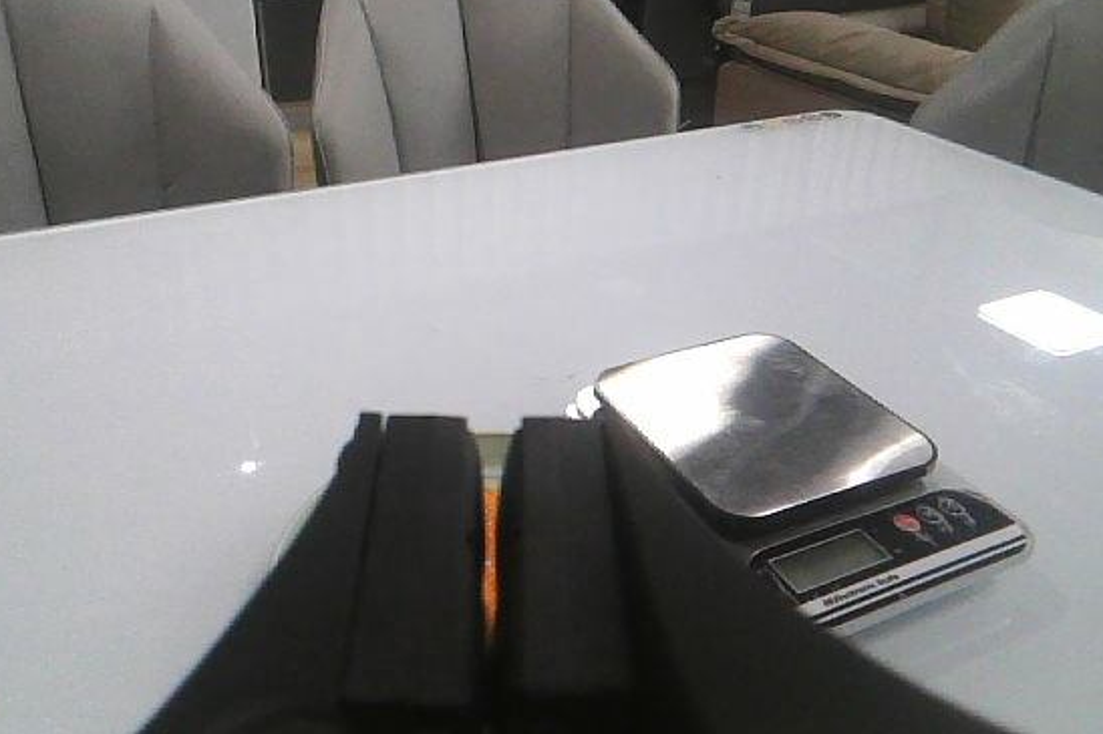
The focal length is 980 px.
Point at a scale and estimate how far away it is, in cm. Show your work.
Pixel: (820, 485)
Endpoints: (667, 354), (944, 594)
Size in pixels = √((944 - 667)² + (594 - 354)²) = 367 px
Actual size ≈ 19.5 cm
Depth = focal length × actual size / size in pixels = 980 × 19.5 / 367 = 52.1 cm
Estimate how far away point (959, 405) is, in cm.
60.5
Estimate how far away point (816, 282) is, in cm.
75.4
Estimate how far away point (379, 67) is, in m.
1.208
